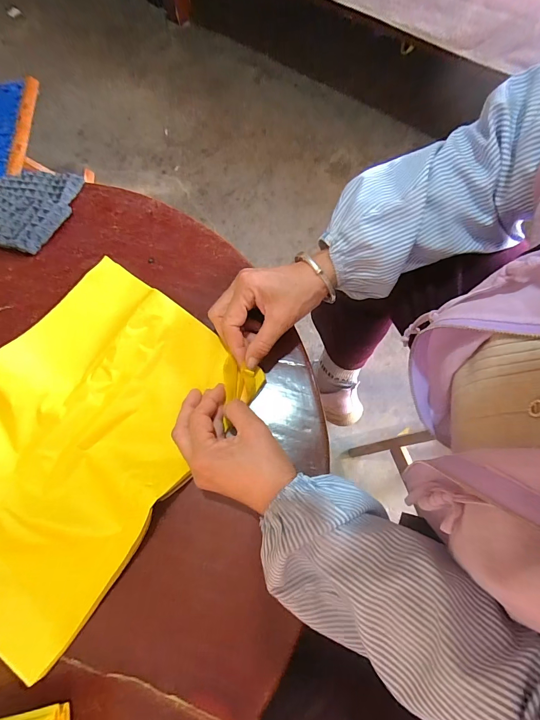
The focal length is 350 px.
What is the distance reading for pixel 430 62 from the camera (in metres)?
1.000

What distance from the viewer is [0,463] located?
342 mm

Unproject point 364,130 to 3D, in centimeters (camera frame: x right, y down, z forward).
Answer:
(30.7, -74.5, 117.1)

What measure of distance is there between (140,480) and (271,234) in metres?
0.880

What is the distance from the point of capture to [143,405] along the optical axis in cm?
36.9

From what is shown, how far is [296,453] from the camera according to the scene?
0.360 metres

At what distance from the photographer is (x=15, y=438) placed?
0.353 meters

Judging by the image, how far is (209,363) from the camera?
1.267 feet

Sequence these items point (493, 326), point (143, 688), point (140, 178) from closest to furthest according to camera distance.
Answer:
point (493, 326) < point (143, 688) < point (140, 178)

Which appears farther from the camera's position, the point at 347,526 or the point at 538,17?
the point at 538,17

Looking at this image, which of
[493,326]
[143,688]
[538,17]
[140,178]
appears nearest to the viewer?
[493,326]

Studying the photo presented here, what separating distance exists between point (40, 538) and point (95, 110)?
4.660 feet

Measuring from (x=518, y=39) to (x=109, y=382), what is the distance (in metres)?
1.145

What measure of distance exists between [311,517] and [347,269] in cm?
23.7

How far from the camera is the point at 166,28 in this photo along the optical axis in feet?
4.887

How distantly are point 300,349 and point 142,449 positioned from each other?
202mm

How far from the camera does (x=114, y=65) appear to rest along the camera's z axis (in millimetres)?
1313

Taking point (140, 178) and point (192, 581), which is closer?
point (192, 581)

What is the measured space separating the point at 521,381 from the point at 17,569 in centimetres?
43.9

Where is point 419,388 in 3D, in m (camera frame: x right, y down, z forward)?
(0.140, 0.028, 0.325)

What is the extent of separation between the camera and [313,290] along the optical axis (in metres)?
0.354

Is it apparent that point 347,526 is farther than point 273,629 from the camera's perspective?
No

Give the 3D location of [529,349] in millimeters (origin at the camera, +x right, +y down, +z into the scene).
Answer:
(168, -6, 225)
